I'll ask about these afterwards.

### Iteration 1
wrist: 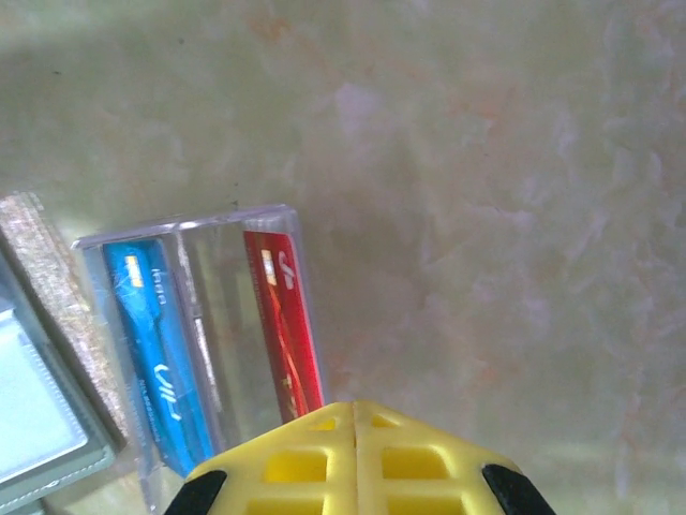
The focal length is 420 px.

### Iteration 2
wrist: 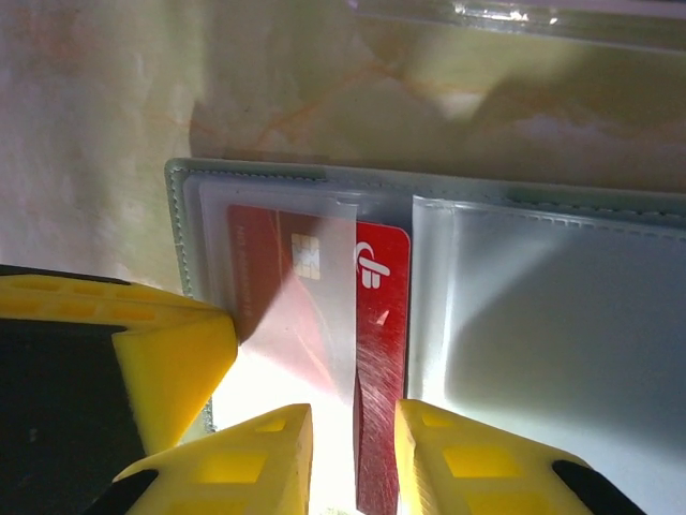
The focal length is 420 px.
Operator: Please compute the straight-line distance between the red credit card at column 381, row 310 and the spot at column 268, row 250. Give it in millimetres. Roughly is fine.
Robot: Somewhere around 35 millimeters.
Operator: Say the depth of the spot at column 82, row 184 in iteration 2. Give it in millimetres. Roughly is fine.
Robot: 174 millimeters from the camera.
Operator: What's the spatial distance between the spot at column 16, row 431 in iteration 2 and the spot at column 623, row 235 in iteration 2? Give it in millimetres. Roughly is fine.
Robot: It comes to 120 millimeters.
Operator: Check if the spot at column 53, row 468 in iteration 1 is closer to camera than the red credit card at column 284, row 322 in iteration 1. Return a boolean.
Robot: false
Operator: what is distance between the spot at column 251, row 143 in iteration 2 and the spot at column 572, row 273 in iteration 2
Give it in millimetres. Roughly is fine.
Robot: Close to 85 millimeters.
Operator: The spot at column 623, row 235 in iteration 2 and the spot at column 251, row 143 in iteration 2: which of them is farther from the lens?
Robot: My answer is the spot at column 251, row 143 in iteration 2.
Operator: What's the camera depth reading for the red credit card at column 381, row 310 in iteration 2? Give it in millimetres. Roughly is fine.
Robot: Estimated at 95 millimeters.
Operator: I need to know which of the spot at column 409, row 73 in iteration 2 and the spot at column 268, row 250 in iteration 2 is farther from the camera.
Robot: The spot at column 268, row 250 in iteration 2 sits farther back.
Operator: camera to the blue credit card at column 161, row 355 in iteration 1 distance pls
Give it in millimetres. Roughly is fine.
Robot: Estimated at 141 millimeters.
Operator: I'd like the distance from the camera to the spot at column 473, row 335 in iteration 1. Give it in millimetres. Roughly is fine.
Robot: Somewhere near 186 millimeters.
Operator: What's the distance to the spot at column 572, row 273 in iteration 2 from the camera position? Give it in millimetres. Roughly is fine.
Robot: It's roughly 75 millimeters from the lens.
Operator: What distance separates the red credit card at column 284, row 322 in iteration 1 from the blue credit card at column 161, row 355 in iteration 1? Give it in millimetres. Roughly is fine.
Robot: ~43 millimeters
